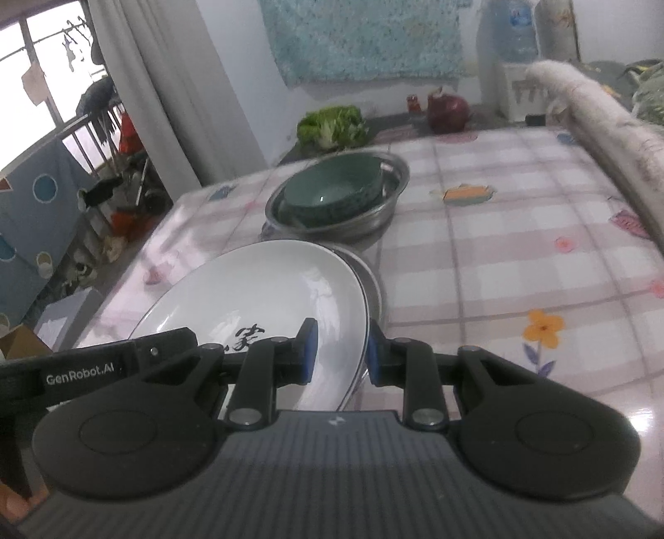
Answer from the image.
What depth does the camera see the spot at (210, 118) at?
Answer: Roughly 64.0 inches.
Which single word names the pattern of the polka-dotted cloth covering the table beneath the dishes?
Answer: Plaid
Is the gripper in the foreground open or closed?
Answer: Partly open
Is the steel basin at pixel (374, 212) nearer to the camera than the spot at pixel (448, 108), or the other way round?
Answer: The steel basin.
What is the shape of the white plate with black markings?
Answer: The white plate is round.
